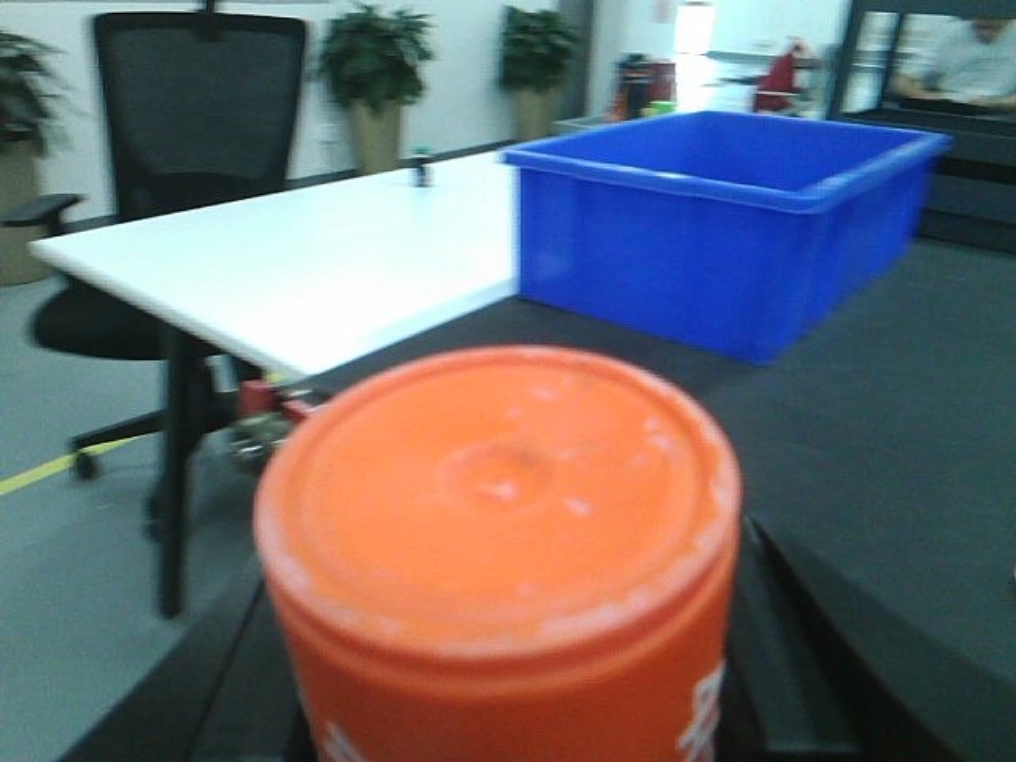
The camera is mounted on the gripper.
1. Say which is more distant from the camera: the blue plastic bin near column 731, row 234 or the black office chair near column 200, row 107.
the black office chair
